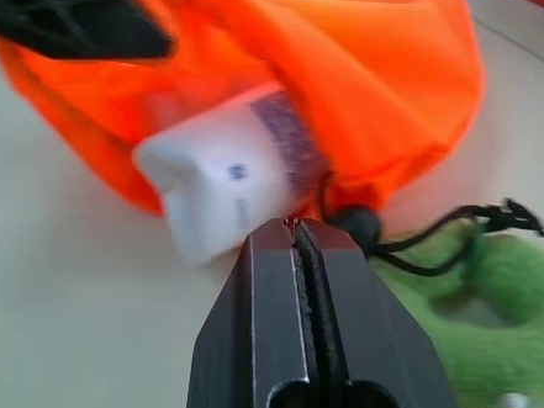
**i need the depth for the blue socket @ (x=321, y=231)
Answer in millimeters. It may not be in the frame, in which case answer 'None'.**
None

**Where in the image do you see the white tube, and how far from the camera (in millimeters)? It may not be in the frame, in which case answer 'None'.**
(x=225, y=175), 137 millimeters

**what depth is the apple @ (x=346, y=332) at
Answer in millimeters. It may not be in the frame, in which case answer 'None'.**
None

